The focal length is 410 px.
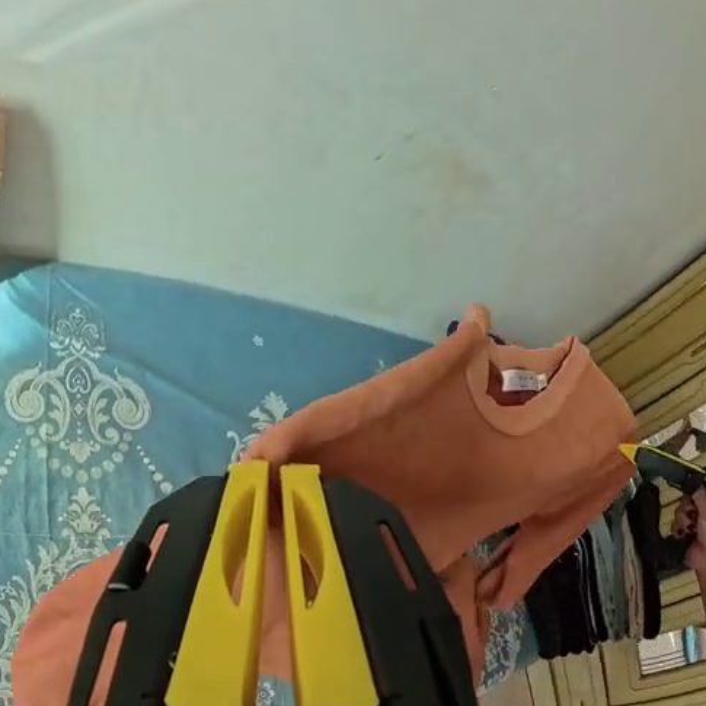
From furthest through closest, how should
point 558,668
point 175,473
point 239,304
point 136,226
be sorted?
point 558,668 → point 239,304 → point 136,226 → point 175,473

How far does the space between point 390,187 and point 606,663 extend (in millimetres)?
2219

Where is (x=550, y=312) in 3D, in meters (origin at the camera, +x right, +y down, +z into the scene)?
(0.836, -0.209, 1.690)

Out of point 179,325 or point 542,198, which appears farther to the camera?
point 542,198

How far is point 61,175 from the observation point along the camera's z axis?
2.264 feet

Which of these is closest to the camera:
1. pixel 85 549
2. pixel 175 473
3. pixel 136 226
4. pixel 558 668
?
pixel 85 549

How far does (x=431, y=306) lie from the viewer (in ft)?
4.740

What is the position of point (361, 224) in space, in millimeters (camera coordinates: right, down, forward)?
(30, -339, 1092)

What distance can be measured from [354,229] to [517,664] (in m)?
1.256

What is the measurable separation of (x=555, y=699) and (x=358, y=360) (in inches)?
82.04

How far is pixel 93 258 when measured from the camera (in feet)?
2.865

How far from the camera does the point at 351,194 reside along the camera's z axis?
1007 millimetres

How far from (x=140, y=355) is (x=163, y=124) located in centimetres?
48.4

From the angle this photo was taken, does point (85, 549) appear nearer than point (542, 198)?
Yes

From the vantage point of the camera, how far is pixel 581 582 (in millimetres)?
990

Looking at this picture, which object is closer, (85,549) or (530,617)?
(85,549)

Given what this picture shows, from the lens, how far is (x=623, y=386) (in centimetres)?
173.7

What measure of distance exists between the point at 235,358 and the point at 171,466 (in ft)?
1.091

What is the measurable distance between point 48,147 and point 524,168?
1.116m

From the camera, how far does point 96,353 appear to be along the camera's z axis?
0.739 meters

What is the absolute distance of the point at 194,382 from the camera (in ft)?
2.755

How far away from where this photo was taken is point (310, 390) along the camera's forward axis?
1.038m

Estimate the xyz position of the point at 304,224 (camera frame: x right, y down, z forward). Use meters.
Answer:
(-0.110, -0.327, 1.035)
